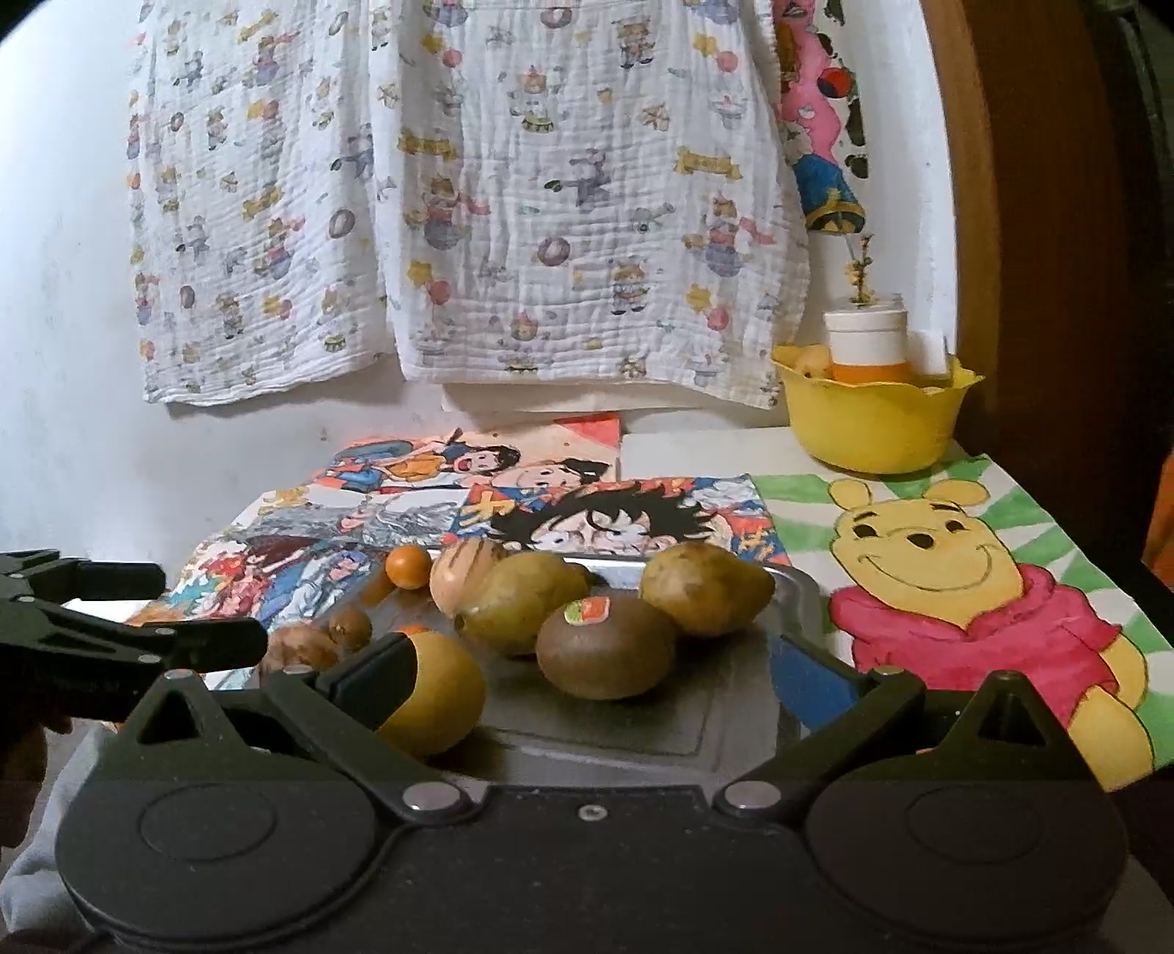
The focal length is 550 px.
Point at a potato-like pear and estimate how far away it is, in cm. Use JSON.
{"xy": [704, 588], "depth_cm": 26.9}
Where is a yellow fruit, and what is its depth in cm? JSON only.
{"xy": [437, 694], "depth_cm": 21.3}
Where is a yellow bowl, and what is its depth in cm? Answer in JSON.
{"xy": [873, 414], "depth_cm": 42.0}
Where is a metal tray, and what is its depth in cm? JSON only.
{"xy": [740, 723], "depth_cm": 23.3}
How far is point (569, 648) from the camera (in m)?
0.242
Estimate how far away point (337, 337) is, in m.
0.600
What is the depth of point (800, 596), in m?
0.295
